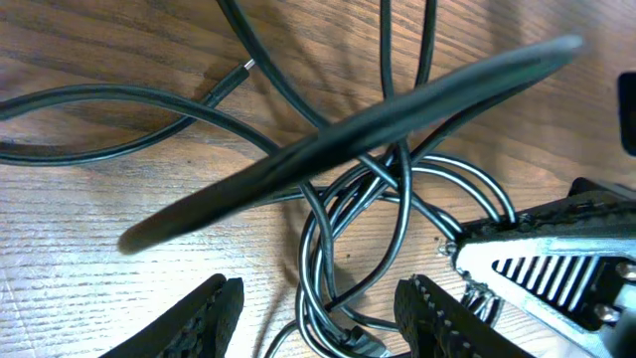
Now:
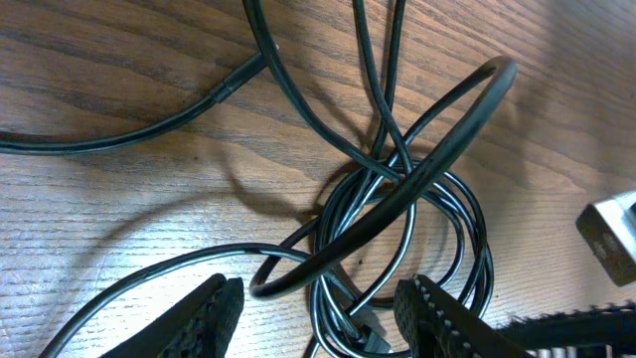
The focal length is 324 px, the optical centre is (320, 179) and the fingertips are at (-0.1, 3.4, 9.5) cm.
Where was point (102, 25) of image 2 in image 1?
[103, 47]
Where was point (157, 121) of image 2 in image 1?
[155, 130]
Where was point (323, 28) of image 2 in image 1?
[301, 40]
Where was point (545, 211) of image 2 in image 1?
[529, 204]
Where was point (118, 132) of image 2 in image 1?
[121, 141]
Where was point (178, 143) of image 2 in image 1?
[172, 149]
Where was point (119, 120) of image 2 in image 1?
[121, 130]
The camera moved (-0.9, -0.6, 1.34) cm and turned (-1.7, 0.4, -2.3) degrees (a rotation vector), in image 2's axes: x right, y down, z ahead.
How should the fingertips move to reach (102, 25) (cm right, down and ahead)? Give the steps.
Match in image 1: (103, 47)
Lens distortion: small
With the camera's turn undone = (103, 47) rotated by (1.7, -0.4, 2.3) degrees = (103, 26)
Shift in x = 103 - 102 = 1 px, too small to triangulate
Depth by eye ≈ 10.7 cm
Right of the camera ≈ -7.3 cm
Down from the camera ≈ -5.2 cm
Offset = (right, down, depth) - fingertips = (-7.3, -5.2, 10.7) - (-0.1, 3.4, 9.5) = (-7.2, -8.6, 1.2) cm
Between the fingers? no
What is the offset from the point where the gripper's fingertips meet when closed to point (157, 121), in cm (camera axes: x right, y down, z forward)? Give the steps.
Match in image 1: (155, 130)
Lens distortion: small
With the camera's turn undone = (155, 130) rotated by (1.7, -0.4, 2.3) degrees = (154, 113)
Shift in y = 113 - 121 = -8 px, too small to triangulate
Depth by eye ≈ 12.0 cm
Right of the camera = (x - centre x) × depth / focal length = (157 - 320) × 12.0 / 324 = -6.0 cm
Down from the camera = (y - centre y) × depth / focal length = (121 - 179) × 12.0 / 324 = -2.1 cm
Offset = (right, down, depth) - fingertips = (-6.0, -2.1, 12.0) - (-0.1, 3.4, 9.5) = (-5.9, -5.5, 2.5) cm
Between the fingers? no
